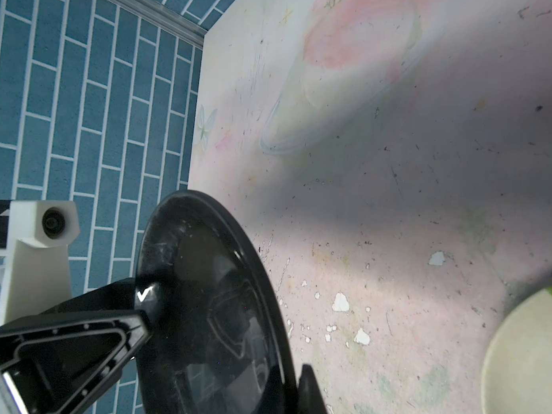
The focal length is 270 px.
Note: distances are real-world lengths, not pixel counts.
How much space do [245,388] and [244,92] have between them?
0.436 meters

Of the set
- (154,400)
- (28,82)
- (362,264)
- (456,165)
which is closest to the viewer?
(154,400)

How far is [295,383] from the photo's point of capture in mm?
77

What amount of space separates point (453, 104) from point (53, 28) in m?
0.702

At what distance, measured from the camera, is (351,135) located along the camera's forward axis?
0.899 feet

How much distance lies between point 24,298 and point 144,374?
8.8 cm

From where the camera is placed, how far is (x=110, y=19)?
606mm

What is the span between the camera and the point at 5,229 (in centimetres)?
17.0

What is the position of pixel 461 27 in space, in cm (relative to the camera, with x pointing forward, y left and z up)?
(20.4, -14.0, 12.6)

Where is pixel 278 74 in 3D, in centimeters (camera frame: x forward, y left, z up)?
(39.5, -0.6, 17.6)

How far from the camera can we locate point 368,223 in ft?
0.800

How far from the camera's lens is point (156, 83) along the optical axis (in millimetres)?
663

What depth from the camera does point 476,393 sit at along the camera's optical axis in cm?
16.4

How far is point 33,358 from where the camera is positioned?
13.7 centimetres

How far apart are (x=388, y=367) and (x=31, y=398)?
231 mm

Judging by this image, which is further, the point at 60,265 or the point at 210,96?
the point at 210,96

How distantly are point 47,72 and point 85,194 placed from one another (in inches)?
8.68

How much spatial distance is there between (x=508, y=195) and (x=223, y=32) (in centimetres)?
57.7

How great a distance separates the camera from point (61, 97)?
0.560 metres

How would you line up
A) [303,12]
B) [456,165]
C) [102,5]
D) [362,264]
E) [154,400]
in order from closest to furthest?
[154,400]
[456,165]
[362,264]
[303,12]
[102,5]

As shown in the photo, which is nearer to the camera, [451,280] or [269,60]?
[451,280]

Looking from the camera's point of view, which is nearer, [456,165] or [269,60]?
[456,165]

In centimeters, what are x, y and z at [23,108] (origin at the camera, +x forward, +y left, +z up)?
(52.8, 46.5, 16.9)
